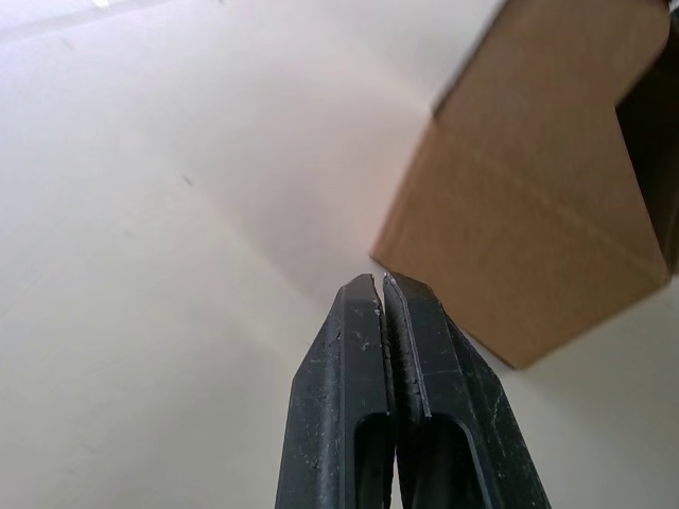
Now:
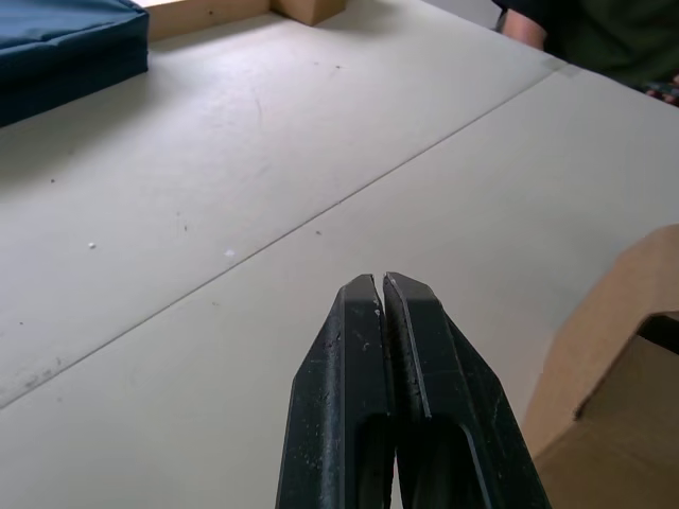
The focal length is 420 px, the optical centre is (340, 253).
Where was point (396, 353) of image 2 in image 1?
on the gripper
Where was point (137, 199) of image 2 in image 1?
out of view
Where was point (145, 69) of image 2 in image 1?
out of view
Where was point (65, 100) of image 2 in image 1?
out of view
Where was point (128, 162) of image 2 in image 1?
out of view
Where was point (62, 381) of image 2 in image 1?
out of view
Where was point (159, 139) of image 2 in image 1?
out of view
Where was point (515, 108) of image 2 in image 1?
out of view
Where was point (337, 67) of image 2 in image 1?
out of view
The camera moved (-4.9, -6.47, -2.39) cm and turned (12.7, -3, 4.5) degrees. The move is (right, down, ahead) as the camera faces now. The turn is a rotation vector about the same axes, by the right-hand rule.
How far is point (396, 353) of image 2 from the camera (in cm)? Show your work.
In image 1: it moves with the camera, so can't triangulate
Estimated depth ~ 7.0 cm
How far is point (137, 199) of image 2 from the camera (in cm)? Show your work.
In image 1: out of view, so can't triangulate
Estimated depth ~ 25.7 cm
